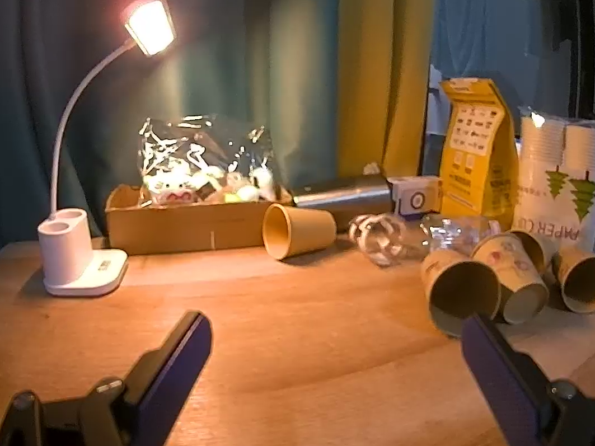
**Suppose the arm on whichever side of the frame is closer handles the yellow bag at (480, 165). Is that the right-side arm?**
yes

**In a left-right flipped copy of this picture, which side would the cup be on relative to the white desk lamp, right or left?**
left

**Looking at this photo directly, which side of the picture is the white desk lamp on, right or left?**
left

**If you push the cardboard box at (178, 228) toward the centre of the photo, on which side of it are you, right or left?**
left

